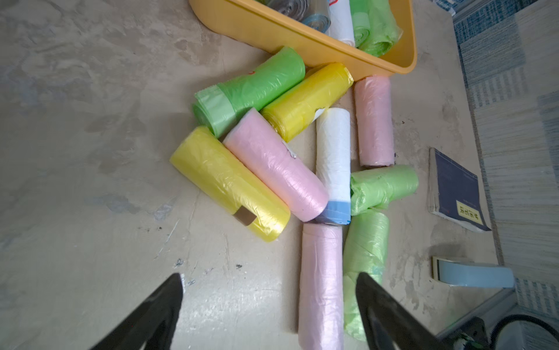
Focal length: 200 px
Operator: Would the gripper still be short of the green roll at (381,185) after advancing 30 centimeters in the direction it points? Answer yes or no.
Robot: No
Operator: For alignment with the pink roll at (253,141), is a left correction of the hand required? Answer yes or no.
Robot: Yes
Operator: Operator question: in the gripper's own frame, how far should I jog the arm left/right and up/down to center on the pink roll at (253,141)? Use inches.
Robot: 0.7 inches left and 0.9 inches up
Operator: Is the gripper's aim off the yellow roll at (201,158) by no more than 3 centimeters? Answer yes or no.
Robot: No
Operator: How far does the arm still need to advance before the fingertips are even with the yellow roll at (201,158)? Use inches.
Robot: About 4.0 inches
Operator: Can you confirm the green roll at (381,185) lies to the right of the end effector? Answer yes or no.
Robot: Yes
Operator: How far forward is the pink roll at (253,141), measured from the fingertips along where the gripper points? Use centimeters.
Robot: About 12.8 centimeters
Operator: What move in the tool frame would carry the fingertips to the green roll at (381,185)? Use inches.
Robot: 6.0 inches right, 2.0 inches down and 6.6 inches forward
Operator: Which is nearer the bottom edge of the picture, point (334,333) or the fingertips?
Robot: Point (334,333)
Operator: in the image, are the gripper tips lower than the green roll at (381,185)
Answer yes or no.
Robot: Yes
